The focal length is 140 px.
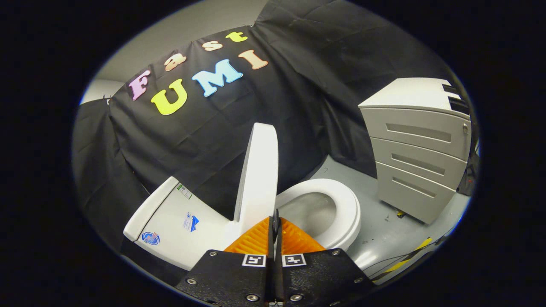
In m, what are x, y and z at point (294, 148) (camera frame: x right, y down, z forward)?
(0.145, -0.099, 1.137)

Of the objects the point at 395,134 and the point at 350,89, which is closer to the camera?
the point at 395,134

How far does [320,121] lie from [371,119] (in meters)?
0.839

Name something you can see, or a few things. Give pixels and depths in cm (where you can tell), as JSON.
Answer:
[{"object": "toilet seat", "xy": [341, 204]}, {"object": "toilet lid", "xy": [258, 179]}, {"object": "bowl", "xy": [311, 213]}, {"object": "tank", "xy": [170, 217], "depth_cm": 25.9}, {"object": "drawer cabinet", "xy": [420, 149]}, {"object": "floor", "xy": [375, 238], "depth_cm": 40.7}]

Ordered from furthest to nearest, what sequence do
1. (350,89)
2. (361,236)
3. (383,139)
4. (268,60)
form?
1. (268,60)
2. (350,89)
3. (361,236)
4. (383,139)

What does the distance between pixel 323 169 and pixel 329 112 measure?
1.789 ft

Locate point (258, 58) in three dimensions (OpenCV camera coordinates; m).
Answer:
(-0.169, -1.026, 0.923)

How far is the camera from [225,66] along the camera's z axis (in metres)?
0.881

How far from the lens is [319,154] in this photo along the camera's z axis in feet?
4.054

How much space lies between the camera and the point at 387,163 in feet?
1.220

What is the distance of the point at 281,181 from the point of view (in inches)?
45.27

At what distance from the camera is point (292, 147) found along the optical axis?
1128 mm

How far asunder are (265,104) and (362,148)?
0.852 metres

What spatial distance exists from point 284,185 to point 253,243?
3.599 feet

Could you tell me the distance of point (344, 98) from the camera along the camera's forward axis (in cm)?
81.6

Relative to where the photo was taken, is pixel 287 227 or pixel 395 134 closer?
pixel 287 227

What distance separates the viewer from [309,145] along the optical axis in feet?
3.877

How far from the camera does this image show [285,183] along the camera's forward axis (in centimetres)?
116.4
